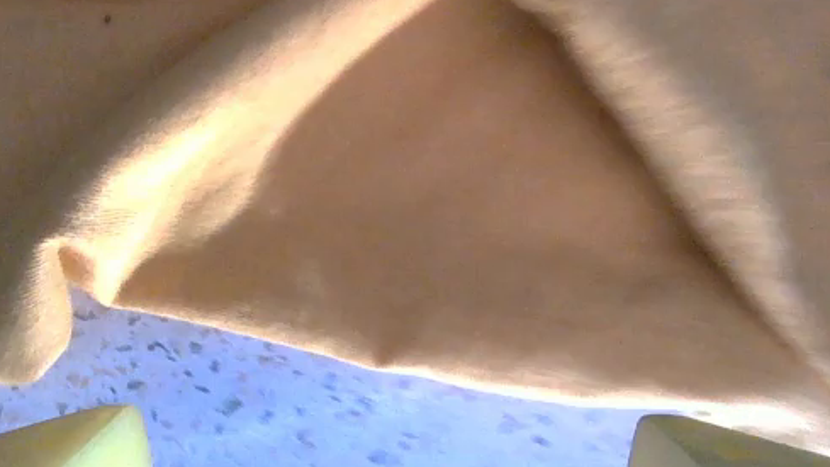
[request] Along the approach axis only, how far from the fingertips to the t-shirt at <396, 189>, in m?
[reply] 0.065
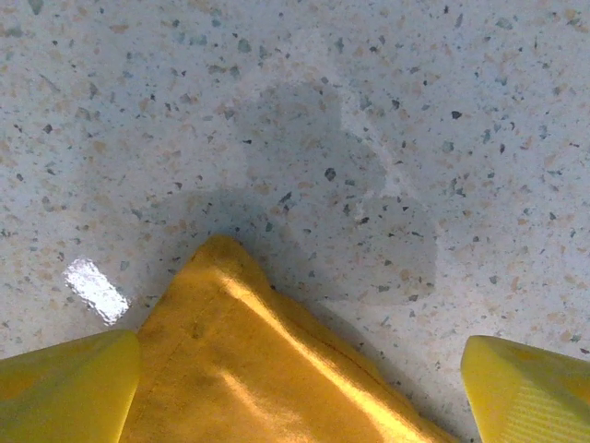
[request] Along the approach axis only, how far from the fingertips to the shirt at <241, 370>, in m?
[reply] 0.015
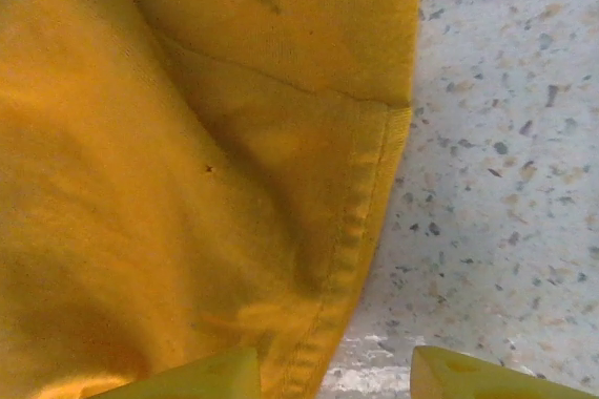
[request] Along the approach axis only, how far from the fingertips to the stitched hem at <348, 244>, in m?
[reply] 0.022
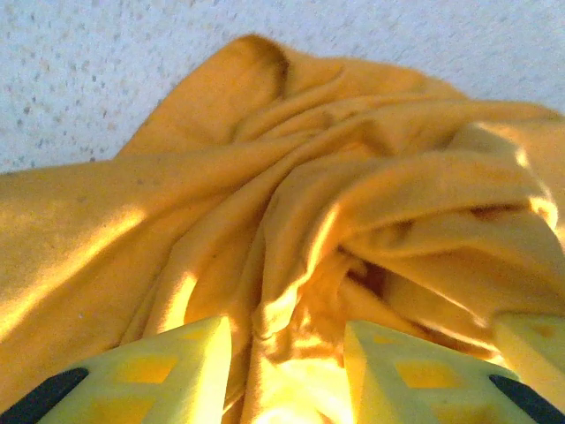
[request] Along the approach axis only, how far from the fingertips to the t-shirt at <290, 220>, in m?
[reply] 0.056
